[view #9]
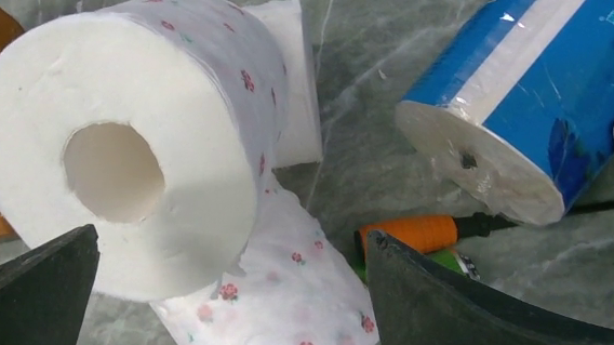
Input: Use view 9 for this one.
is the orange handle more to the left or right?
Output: Right
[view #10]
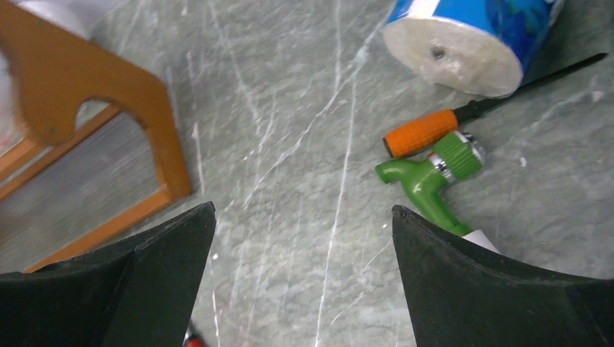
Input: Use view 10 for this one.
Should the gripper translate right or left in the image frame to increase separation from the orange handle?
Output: Left
